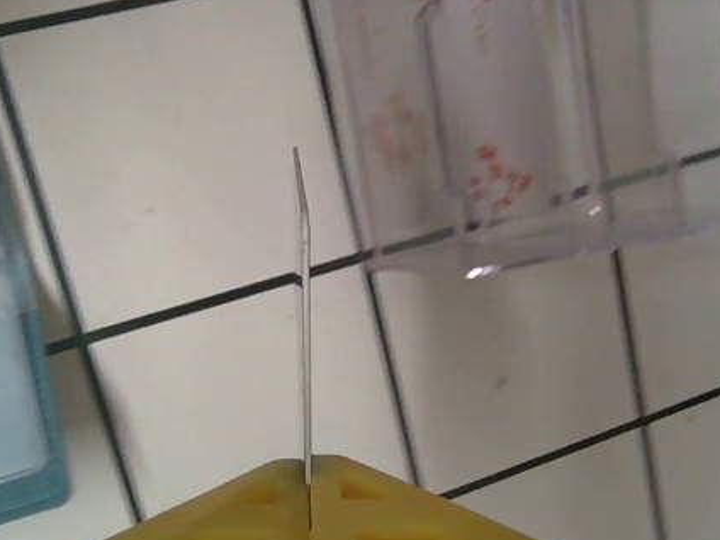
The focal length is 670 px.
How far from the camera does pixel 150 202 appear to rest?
0.21 m

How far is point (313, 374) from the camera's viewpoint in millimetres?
240

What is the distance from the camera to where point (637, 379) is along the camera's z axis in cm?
28.5

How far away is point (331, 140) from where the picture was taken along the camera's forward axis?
22.9cm

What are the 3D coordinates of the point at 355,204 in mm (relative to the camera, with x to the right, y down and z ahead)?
(-2, -23, 236)

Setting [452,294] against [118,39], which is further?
[452,294]

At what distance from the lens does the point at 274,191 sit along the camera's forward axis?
0.740 ft

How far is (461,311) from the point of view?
0.26 metres

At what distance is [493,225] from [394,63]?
59mm

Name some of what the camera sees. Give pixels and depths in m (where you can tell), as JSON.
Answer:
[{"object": "clear box", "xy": [566, 70]}, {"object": "credit card", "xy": [303, 325], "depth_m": 0.233}]

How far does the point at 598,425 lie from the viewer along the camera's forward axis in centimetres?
28.2

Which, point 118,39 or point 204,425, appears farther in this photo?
point 204,425

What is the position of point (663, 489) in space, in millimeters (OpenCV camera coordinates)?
(127, 92, 298)

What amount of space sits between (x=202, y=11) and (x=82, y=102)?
4.9cm

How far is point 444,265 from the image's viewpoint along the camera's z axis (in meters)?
0.23

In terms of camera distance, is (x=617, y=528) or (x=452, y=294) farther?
(x=617, y=528)

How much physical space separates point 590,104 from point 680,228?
0.07 m

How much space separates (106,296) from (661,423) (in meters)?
0.23
